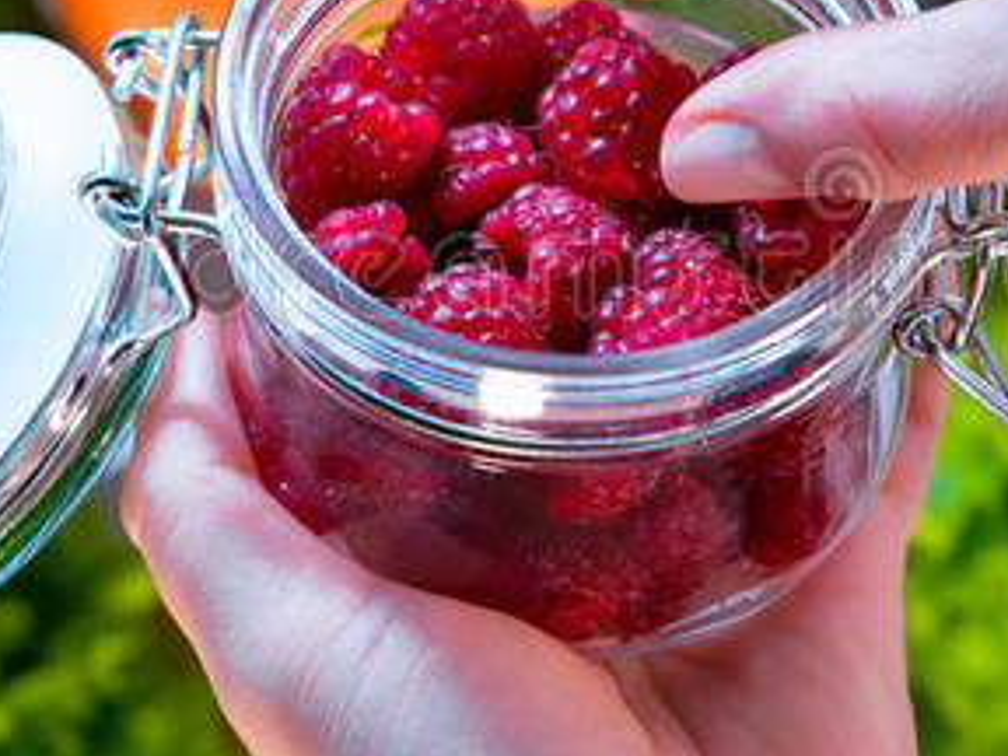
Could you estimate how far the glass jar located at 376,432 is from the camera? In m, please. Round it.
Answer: Roughly 0.37 metres from the viewpoint.
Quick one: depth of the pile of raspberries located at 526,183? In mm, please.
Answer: Around 374 millimetres.
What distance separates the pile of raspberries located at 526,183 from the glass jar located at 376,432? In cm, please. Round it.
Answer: roughly 4 centimetres
